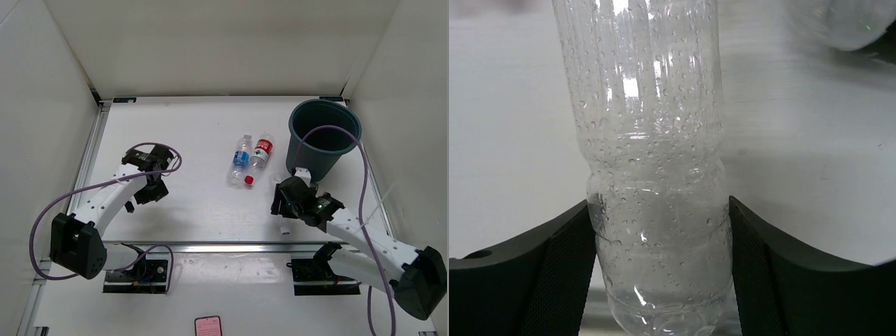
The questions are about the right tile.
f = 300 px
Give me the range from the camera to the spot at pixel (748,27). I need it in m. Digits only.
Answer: 0.168
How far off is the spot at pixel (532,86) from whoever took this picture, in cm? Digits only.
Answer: 20.4
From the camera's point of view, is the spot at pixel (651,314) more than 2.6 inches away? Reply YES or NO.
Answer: YES
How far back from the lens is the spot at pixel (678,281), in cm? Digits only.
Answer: 12.9
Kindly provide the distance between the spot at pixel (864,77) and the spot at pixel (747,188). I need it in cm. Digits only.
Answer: 9.2
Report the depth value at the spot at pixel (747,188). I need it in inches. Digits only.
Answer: 7.6
